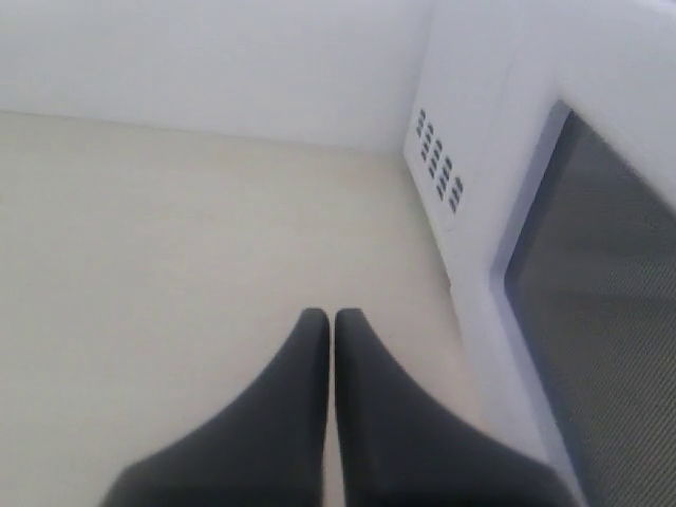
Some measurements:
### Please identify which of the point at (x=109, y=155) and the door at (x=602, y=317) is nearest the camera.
Going with the door at (x=602, y=317).

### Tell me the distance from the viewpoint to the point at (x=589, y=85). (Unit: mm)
Its depth is about 263 millimeters.

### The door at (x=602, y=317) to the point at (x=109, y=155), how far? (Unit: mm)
It's about 530 millimeters.

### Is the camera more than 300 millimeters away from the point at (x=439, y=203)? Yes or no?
Yes

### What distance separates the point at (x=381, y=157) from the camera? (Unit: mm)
682 millimeters or so.

